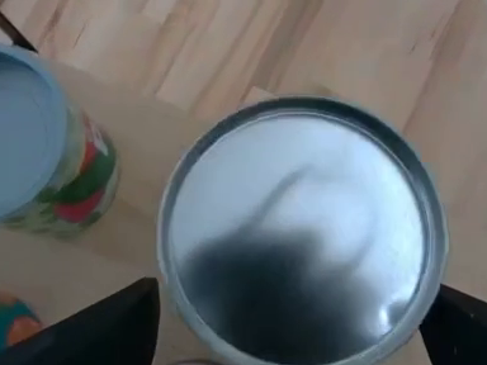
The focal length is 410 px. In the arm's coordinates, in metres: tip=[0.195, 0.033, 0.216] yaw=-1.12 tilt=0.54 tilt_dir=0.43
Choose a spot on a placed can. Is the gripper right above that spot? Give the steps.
Placed can: at (298, 235)
Spot straight below the gripper: (298, 303)
Error right in the image ≈ -0.002 m
Error up in the image ≈ 0.014 m
Image right, in the arm's axes = (cos(yaw), sin(yaw)) = (cos(-1.12), sin(-1.12)) = (0.436, -0.900)
Image up, in the arm's axes = (-sin(yaw), cos(yaw)) = (0.900, 0.436)
Move = error right × image right + error up × image up = -0.002 × (0.436, -0.900) + 0.014 × (0.900, 0.436) = (0.012, 0.008) m
New position = tip + move = (0.195, 0.033) + (0.012, 0.008) = (0.207, 0.041) m
Distance to move = √(0.012² + 0.008²) = 0.014 m
Lined up (within 0.02 m)? 0.014 < 0.02, so yes
